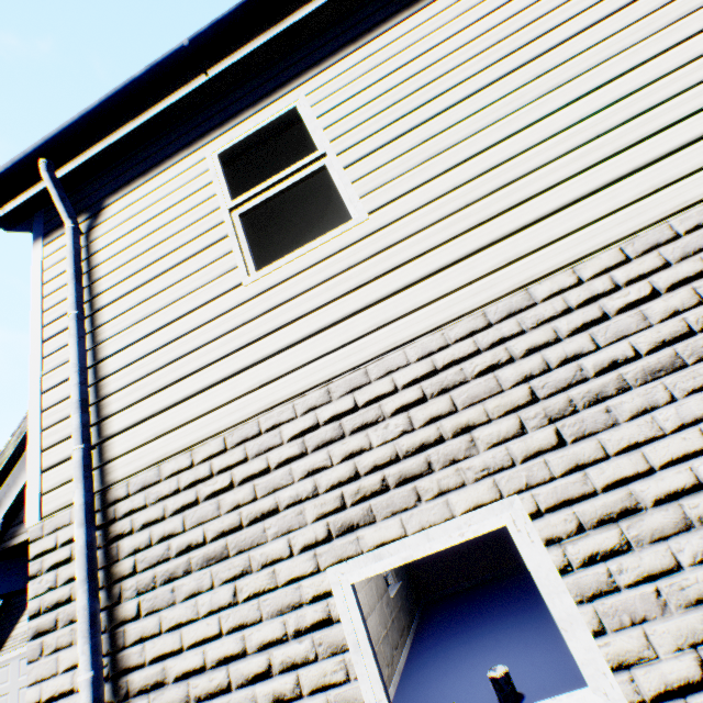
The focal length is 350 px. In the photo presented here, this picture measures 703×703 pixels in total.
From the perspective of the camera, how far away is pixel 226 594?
1.96 m

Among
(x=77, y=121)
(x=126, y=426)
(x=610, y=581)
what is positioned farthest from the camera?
(x=77, y=121)

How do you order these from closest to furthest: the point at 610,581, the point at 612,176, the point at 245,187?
the point at 610,581 → the point at 612,176 → the point at 245,187

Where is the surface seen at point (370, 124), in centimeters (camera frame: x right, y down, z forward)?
(15, -177, 274)

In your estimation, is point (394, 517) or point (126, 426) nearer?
point (394, 517)

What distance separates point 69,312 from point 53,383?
0.61 m

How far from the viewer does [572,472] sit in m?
1.65

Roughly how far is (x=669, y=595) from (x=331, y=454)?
1580 millimetres

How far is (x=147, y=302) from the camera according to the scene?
2.88 metres

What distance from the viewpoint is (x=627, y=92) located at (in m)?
2.17

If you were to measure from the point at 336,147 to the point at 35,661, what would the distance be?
4.03 metres

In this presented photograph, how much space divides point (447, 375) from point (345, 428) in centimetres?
66

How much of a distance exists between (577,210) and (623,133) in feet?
1.90

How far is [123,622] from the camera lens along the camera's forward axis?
2.09 metres

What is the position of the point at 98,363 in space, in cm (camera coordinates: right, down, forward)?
(-204, 9, 283)

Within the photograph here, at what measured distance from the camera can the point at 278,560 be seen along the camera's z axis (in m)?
1.93

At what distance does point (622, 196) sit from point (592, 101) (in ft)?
2.44

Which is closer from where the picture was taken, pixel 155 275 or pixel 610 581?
pixel 610 581

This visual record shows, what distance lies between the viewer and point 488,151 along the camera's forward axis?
2342 millimetres

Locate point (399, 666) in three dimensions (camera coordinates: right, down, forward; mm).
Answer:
(901, 5935, 6629)

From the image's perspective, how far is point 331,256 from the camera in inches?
97.0

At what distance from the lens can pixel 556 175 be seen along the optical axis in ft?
7.03

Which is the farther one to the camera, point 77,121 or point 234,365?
point 77,121
